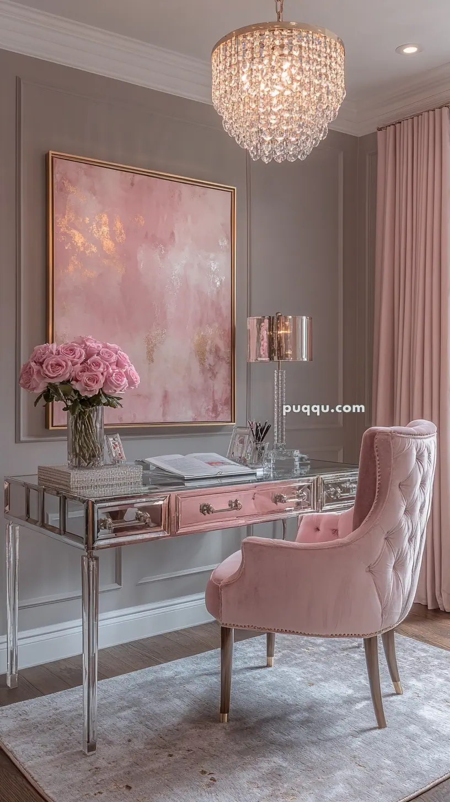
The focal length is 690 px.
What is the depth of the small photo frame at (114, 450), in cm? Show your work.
Opposite edges: (115, 434), (114, 464)
Physical size ≈ 12.2 cm
Apparent size = sqrt((115 - 114)^2 + (464 - 434)^2) = 30 px
Depth = focal length * physical size / apparent size = 690 * 12.2 / 30 = 280.6 cm
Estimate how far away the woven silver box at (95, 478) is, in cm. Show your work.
Opposite edges: (38, 482), (142, 480)
Physical size ≈ 36.6 cm
Apparent size = sqrt((142 - 38)^2 + (482 - 480)^2) = 104 px
Depth = focal length * physical size / apparent size = 690 * 36.6 / 104 = 242.8 cm
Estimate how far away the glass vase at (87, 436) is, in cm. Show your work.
Opposite edges: (85, 409), (85, 467)
Physical size ≈ 21.2 cm
Apparent size = 467 - 409 = 58 px
Depth = focal length * physical size / apparent size = 690 * 21.2 / 58 = 252.2 cm
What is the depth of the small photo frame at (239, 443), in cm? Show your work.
Opposite edges: (242, 427), (238, 463)
Physical size ≈ 16.5 cm
Apparent size = sqrt((242 - 238)^2 + (463 - 427)^2) = 36 px
Depth = focal length * physical size / apparent size = 690 * 16.5 / 36 = 316.2 cm
